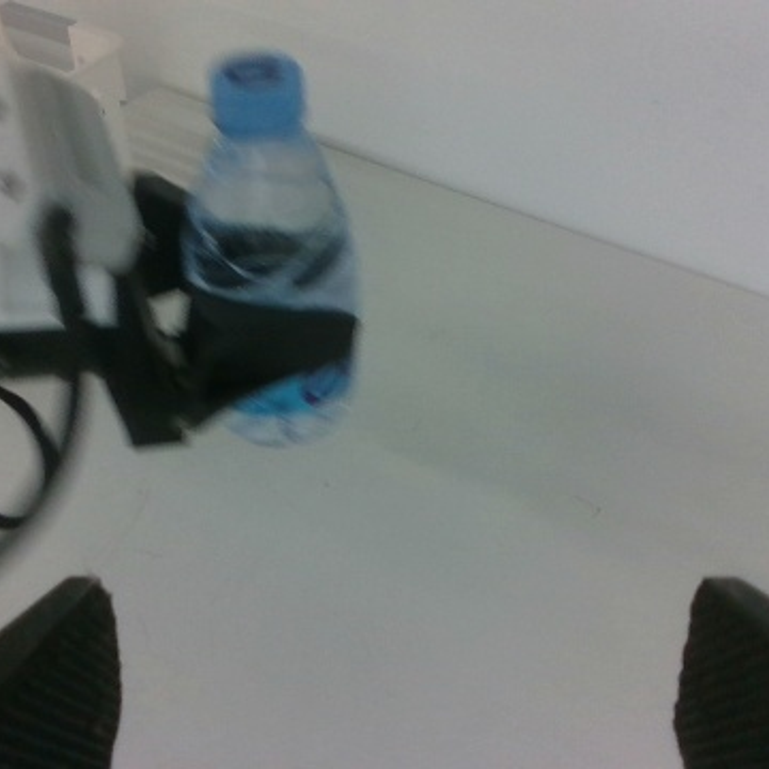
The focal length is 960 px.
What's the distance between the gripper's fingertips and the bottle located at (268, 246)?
Roughly 8.9in
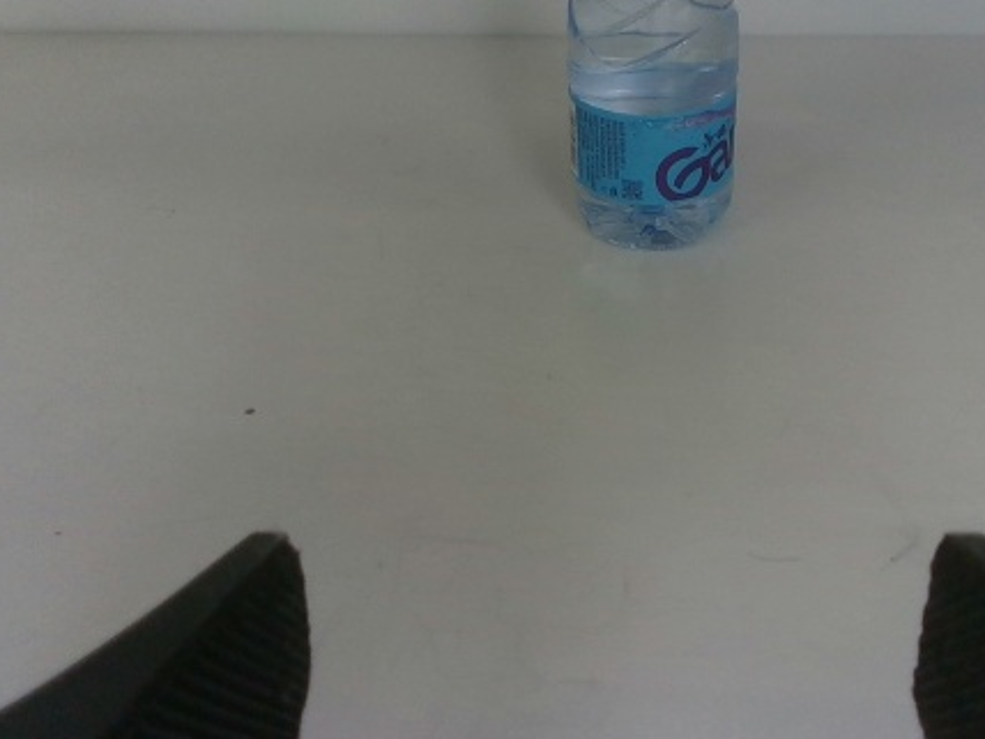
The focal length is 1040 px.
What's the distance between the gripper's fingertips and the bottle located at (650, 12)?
Roughly 11.7in
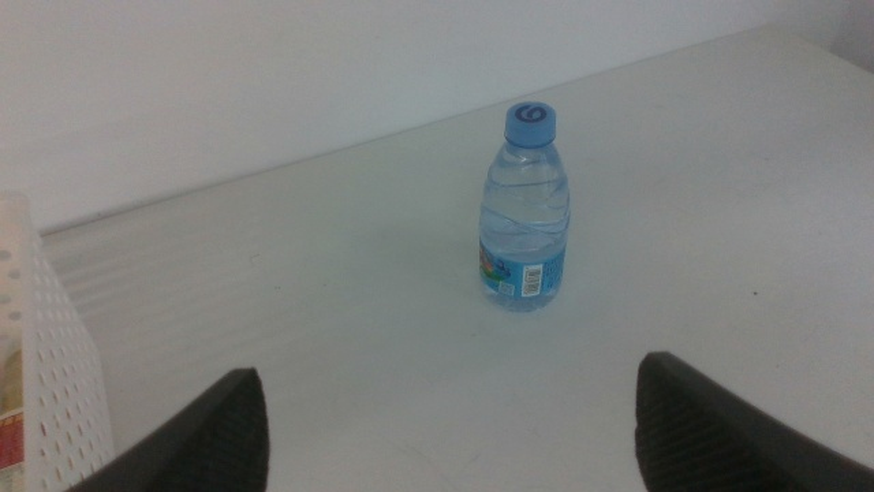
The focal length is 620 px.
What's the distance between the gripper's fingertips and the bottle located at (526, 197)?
Roughly 11.3in
